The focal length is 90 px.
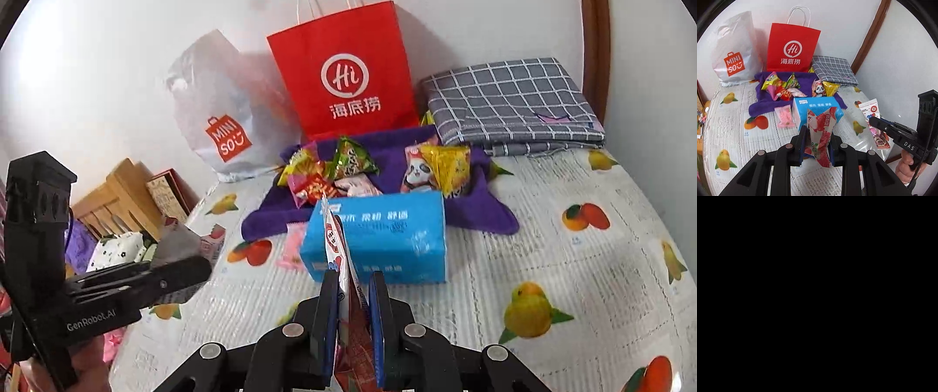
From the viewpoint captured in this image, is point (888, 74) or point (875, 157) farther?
point (888, 74)

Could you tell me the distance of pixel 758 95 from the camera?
277 mm

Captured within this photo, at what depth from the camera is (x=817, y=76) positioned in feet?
1.586

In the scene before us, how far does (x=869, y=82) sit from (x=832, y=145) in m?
0.769

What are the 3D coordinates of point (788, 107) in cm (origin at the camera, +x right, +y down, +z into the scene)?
(-9.2, 0.9, 29.8)

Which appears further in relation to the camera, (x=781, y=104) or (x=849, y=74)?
(x=849, y=74)

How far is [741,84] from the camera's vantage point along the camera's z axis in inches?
12.68

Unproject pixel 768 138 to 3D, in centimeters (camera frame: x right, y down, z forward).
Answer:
(-13.4, 9.5, 22.6)

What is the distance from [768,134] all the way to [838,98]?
1.000 feet

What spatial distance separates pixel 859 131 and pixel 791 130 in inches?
10.57

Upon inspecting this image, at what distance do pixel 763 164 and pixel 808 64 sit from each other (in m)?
0.483

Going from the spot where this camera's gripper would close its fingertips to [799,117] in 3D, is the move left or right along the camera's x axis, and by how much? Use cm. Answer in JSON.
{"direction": "left", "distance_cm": 4.3}

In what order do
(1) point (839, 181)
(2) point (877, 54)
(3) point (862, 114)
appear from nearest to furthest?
(1) point (839, 181)
(3) point (862, 114)
(2) point (877, 54)

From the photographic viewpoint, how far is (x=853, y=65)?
731mm

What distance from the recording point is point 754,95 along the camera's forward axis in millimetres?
305

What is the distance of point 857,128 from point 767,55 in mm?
500

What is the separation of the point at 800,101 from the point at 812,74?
0.260 metres

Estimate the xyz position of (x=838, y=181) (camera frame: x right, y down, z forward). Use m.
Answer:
(0.063, 0.215, 0.188)

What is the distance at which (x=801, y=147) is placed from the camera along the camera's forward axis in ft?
0.257

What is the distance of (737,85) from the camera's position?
30.9cm

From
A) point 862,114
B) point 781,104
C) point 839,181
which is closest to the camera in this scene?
point 839,181

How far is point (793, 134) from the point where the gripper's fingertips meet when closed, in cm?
15.6

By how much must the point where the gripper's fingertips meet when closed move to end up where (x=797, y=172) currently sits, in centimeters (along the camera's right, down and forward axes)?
(-4.7, 13.4, 5.3)

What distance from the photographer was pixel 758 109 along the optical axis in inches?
9.94

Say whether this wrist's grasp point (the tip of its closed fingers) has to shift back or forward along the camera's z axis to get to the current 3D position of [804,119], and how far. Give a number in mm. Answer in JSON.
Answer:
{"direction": "forward", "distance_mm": 113}

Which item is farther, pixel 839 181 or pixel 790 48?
pixel 790 48

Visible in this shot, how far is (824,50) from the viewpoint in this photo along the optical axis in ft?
1.780
